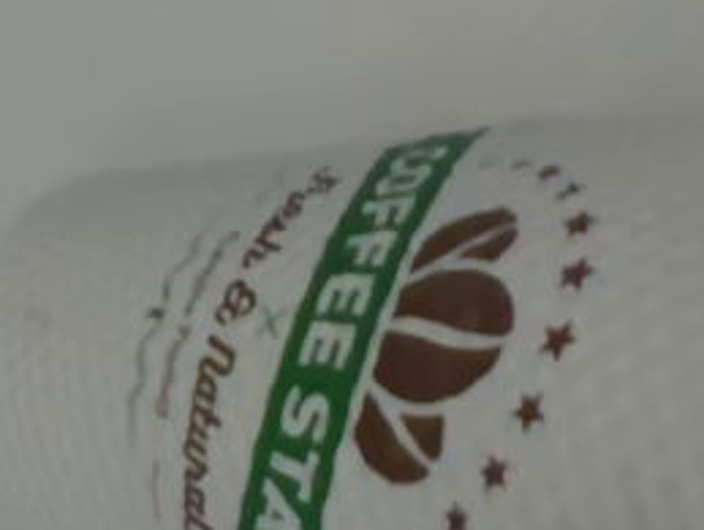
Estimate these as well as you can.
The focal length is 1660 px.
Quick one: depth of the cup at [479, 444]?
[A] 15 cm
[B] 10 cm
[A]
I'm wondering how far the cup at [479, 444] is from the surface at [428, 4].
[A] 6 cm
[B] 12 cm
[B]
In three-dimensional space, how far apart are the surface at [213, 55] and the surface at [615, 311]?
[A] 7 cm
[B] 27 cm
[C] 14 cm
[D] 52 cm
[C]
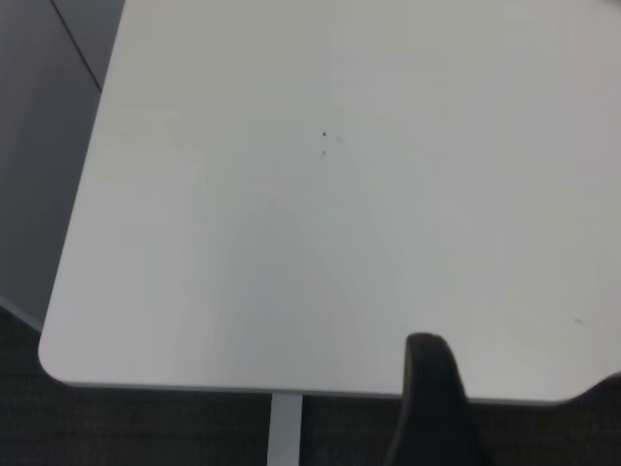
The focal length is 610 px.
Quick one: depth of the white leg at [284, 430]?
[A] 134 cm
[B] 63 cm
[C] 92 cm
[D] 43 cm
[A]
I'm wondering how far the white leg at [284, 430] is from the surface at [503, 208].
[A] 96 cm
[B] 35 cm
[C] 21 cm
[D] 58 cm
[A]
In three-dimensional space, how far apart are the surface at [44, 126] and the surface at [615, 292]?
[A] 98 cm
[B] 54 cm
[A]
